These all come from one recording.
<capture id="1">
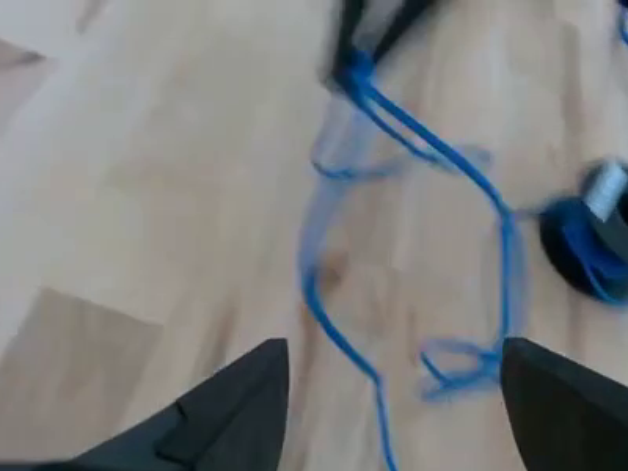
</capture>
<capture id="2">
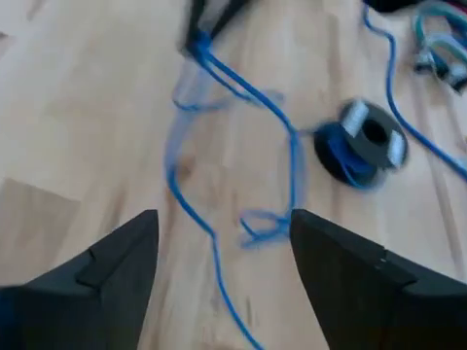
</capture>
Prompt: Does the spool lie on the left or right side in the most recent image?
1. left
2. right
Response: 2

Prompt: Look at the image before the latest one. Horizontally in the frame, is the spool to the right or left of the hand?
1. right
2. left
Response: 1

